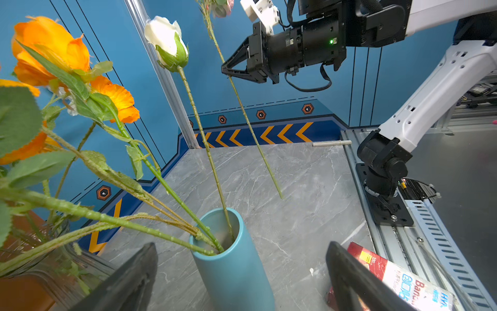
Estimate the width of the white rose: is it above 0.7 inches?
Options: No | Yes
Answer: Yes
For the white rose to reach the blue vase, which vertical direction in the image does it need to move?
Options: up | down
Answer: down
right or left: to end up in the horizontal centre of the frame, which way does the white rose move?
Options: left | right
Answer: right
